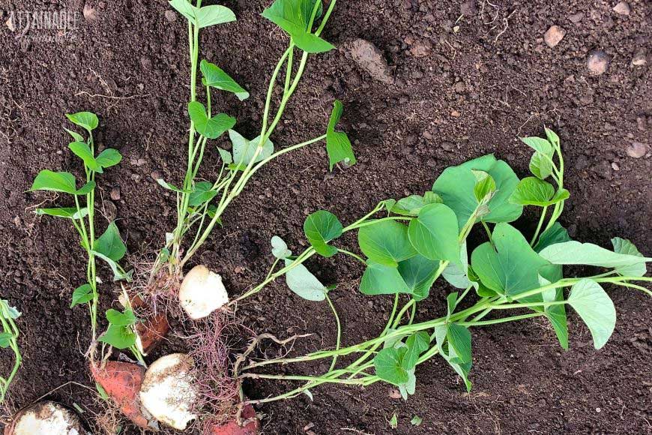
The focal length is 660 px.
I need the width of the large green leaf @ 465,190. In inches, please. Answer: 3.3 in
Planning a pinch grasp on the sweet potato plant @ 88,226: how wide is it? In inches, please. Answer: 2.9 in
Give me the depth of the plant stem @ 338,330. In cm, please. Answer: 65.2 cm
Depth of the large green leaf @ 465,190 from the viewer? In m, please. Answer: 0.604 m
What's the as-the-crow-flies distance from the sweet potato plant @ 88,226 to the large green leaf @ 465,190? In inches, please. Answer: 15.1 in
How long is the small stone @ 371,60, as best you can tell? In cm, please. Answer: 5.4 cm
